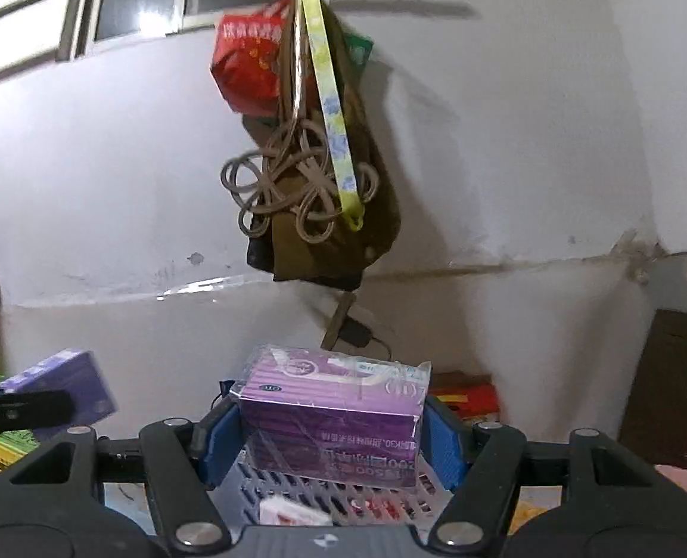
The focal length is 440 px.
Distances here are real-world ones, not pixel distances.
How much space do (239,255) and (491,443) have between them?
0.947 m

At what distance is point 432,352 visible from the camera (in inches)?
39.37

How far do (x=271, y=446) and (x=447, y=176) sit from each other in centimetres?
95.9

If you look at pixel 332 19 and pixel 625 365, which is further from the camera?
pixel 625 365

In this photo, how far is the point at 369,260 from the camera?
31.50 inches

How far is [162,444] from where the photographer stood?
8.6cm

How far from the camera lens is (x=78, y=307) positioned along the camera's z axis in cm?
97.6

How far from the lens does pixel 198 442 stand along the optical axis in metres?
0.097

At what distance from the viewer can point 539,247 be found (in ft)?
3.302

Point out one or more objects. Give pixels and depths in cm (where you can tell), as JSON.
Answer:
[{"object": "purple box", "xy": [64, 383], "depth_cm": 19.3}, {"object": "white slatted basket", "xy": [338, 493]}]

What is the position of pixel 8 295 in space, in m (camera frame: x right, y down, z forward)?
(-0.923, 0.035, 0.970)

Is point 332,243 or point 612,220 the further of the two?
point 612,220

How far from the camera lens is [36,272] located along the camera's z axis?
97.4 cm

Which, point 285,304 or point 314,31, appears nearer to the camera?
point 314,31

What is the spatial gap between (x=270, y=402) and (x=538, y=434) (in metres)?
1.084

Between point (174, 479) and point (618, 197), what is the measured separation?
4.052 feet

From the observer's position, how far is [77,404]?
19.3 cm

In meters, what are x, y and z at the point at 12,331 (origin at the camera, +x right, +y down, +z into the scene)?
(-0.907, 0.132, 0.968)
